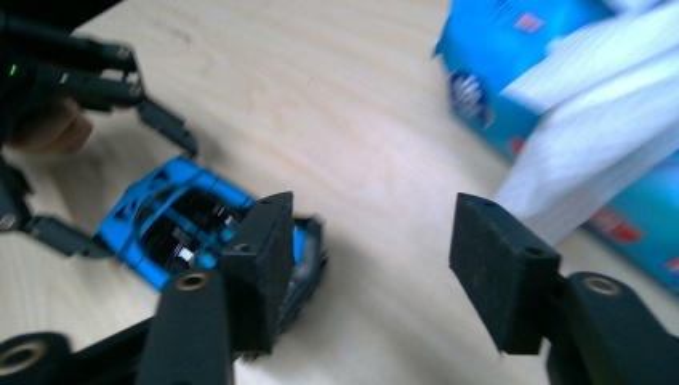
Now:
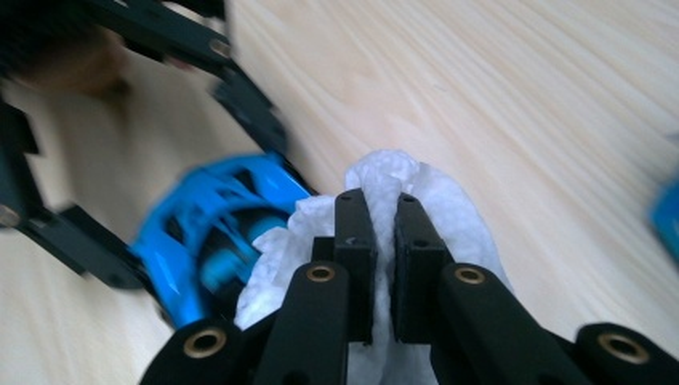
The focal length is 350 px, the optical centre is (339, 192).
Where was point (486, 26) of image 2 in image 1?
[337, 34]
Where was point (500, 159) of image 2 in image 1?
[353, 108]
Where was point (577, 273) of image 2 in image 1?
[407, 155]
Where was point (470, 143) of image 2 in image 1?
[333, 106]
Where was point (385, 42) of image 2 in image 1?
[271, 66]
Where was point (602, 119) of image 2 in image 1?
[419, 63]
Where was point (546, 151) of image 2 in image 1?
[383, 94]
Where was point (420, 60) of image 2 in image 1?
[296, 69]
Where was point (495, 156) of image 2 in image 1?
[350, 108]
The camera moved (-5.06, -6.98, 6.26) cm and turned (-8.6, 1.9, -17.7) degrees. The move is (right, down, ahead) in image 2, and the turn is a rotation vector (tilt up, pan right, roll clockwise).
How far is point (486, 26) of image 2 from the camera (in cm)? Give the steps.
In image 1: (337, 34)
Lens distortion: small
Corrected for the turn = (337, 34) rotated by (8.6, -1.9, 17.7) degrees = (386, -27)
Shift in x = 386 - 486 = -100 px
Pixels from centre = 386 - 339 = 47 px
Depth = (focal length * move right - pixels from centre * move ahead) / shift = (350 * (-5.06) - 47 * 6.26) / (-100) = (-1771 - 294.22) / (-100) = -2065.22 / (-100) = 20.7 cm
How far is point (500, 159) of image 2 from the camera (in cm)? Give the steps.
In image 1: (353, 108)
Lens distortion: small
Corrected for the turn = (353, 108) rotated by (8.6, -1.9, 17.7) degrees = (376, 58)
Shift in x = 376 - 500 = -124 px
Pixels from centre = 376 - 339 = 37 px
Depth = (focal length * move right - pixels from centre * move ahead) / shift = (350 * (-5.06) - 37 * 6.26) / (-124) = (-1771 - 231.62) / (-124) = -2002.62 / (-124) = 16.2 cm
